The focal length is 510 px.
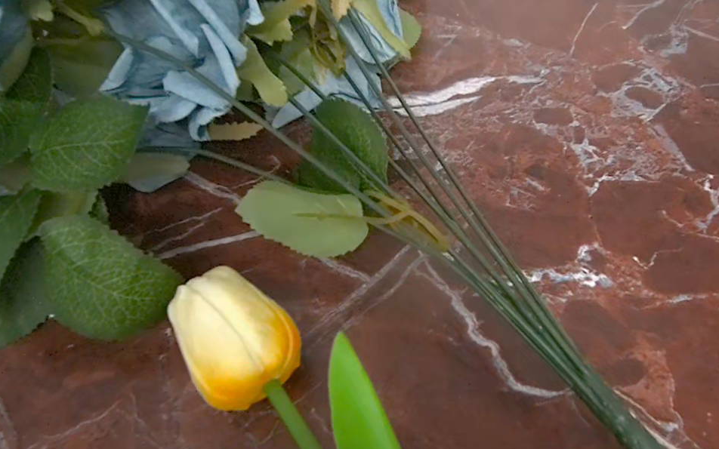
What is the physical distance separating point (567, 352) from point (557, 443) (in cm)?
3.3

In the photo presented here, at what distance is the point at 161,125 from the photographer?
0.202 m

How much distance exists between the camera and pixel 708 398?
6.39 inches

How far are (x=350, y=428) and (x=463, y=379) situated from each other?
0.063 metres

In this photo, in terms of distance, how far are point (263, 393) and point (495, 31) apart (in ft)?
0.766

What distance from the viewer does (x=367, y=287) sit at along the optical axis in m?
0.202

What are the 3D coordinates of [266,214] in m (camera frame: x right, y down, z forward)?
(-0.032, -0.004, 0.195)

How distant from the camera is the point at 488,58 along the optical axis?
0.281m

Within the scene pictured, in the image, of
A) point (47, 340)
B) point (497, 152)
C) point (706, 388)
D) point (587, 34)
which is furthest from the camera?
point (587, 34)

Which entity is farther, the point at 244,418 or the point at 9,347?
the point at 9,347

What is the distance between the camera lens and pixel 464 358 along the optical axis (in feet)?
0.592

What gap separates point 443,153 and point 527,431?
0.409 feet

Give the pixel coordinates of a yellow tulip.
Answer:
(232,335)

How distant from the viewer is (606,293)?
19.0cm

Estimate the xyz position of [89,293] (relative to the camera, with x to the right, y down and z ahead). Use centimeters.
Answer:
(-8.3, 2.0, 17.8)

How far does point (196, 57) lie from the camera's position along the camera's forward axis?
19.9 cm

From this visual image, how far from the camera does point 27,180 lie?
19.4cm

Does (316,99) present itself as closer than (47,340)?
No
